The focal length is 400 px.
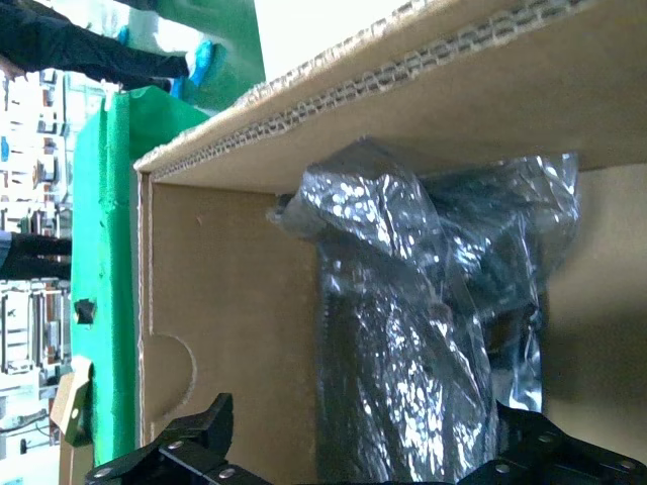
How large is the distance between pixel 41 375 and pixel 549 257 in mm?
6525

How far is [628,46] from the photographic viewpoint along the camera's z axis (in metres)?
0.078

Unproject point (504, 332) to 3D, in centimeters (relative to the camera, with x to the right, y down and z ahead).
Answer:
(9.7, 4.9, 20.8)

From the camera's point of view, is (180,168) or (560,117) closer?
(560,117)

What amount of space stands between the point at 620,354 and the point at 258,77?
1833mm

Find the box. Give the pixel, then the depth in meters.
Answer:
(221, 332), 0.236 meters

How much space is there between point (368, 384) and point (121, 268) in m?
0.851

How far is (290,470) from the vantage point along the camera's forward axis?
0.856 feet

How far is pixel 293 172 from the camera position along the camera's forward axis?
19.2 cm

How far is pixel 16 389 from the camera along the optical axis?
16.405ft

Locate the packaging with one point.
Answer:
(425,332)

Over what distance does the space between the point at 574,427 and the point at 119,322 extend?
3.095 ft

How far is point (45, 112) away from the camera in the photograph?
19.407 ft

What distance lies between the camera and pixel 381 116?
0.117 meters

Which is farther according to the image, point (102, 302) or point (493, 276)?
point (102, 302)

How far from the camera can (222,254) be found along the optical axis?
0.237 metres

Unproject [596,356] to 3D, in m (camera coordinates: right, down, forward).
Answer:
(0.133, 0.056, 0.190)

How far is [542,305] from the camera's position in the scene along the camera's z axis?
0.207 metres

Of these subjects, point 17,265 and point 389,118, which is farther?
point 17,265
